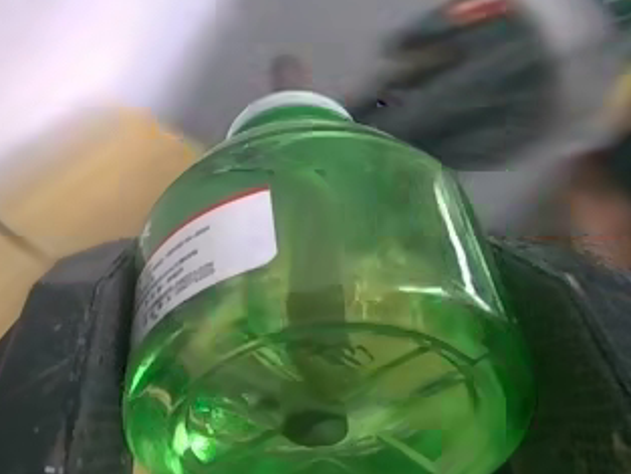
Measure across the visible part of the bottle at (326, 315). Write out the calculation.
Physical span: about 3.8 cm
Opposite edges: (137, 295), (522, 336)
Span in the image = sqrt((522 - 137)^2 + (336 - 295)^2) = 387 px
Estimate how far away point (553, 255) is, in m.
0.08
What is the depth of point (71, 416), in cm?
6.3
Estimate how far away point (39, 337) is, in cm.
7.1
